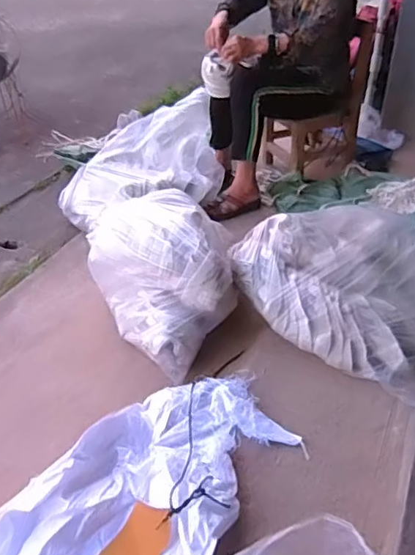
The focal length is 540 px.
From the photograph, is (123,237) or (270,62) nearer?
(123,237)

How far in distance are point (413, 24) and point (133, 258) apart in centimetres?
170.3

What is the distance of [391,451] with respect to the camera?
3.703 ft

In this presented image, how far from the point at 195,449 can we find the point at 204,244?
48.8 cm

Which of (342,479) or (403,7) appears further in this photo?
(403,7)

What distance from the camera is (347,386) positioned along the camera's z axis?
4.217 feet

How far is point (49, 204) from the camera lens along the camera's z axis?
2203mm

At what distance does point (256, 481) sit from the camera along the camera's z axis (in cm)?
107.0

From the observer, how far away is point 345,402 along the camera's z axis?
1243mm

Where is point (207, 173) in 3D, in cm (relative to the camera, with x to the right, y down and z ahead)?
(0.0, -41.3, 212.1)

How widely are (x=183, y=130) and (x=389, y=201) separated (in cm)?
80.2

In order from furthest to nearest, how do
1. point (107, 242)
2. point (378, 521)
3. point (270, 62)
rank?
1. point (270, 62)
2. point (107, 242)
3. point (378, 521)

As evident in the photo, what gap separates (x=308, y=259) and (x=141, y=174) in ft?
2.654

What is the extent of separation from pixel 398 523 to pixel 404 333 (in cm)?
42.7

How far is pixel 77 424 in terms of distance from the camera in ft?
3.992

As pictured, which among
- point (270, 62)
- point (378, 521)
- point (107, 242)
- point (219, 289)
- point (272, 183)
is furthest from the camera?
point (272, 183)

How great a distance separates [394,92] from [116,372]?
1858 mm

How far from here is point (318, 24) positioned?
5.751ft

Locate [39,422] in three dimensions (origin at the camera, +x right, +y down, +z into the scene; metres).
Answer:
(-0.382, 0.328, 1.234)

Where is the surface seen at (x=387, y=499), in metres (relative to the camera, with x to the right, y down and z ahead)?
(0.338, 0.416, 1.042)

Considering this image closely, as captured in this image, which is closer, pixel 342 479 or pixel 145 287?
pixel 342 479

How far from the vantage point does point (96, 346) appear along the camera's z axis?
4.825 feet

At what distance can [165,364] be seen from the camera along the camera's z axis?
51.35 inches
